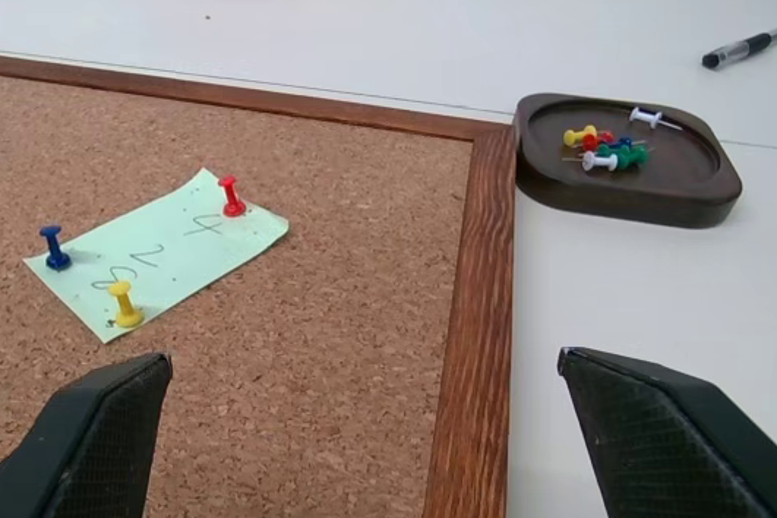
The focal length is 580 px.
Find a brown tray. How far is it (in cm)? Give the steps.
Location: (688, 186)
Edges: (519, 146), (736, 174)
Apparent size = √((736 - 519)² + (174 - 146)²) = 219 px
Actual size ≈ 9.0 cm
Depth = focal length × actual size / apparent size = 580 × 9.0 / 219 = 23.8 cm
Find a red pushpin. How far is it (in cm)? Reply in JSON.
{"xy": [233, 208], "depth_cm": 20.9}
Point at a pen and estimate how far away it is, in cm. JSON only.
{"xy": [752, 46], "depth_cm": 37.0}
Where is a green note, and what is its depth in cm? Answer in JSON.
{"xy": [174, 245], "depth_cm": 19.7}
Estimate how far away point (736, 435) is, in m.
0.067
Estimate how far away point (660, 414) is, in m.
0.073
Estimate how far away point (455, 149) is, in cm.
25.0
